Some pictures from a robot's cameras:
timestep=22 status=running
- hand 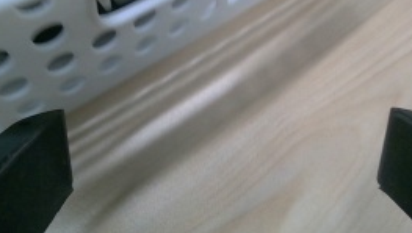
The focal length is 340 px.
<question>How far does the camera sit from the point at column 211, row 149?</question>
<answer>approx. 138 mm</answer>
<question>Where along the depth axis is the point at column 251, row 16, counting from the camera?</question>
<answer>approx. 166 mm</answer>
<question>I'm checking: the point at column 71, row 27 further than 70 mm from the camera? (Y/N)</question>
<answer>Y</answer>
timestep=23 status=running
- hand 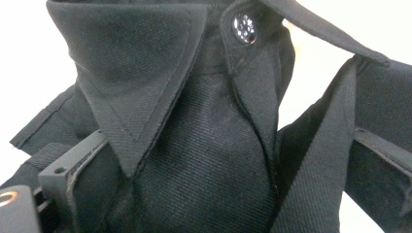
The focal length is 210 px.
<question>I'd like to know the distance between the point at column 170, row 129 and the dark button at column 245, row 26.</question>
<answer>approx. 42 mm</answer>
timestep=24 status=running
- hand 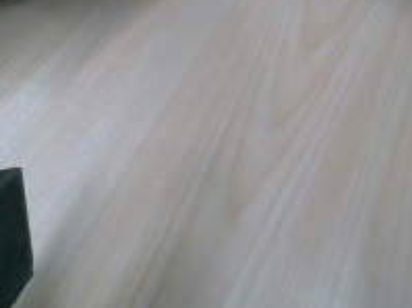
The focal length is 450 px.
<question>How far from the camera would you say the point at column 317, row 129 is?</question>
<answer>approx. 175 mm</answer>
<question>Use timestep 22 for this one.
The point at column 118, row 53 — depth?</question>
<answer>approx. 116 mm</answer>
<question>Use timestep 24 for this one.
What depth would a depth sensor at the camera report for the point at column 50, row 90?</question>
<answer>approx. 144 mm</answer>
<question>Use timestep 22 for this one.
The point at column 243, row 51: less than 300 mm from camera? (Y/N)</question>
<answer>Y</answer>
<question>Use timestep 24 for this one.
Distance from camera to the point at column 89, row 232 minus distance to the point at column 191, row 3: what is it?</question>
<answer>approx. -50 mm</answer>
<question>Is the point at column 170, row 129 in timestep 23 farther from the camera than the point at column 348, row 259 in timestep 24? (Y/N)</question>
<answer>N</answer>
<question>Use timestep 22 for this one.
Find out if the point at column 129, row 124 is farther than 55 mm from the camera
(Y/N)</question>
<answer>Y</answer>
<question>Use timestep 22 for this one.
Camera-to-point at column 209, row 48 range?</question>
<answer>approx. 155 mm</answer>
